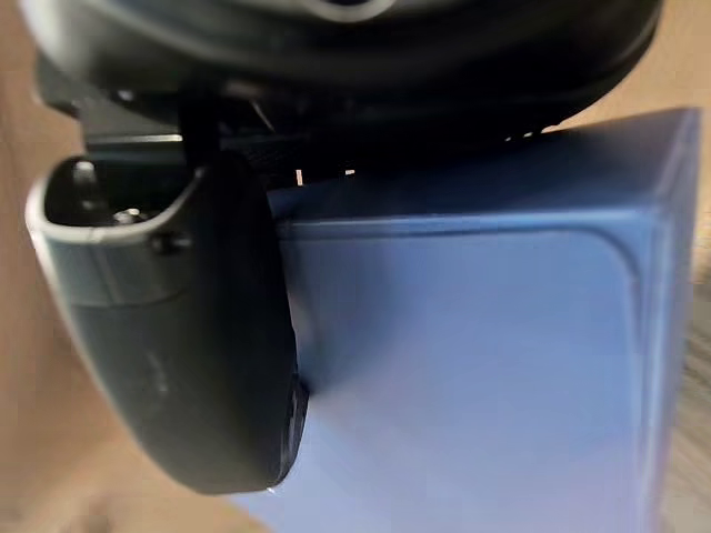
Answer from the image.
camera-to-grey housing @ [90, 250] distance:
46 mm.
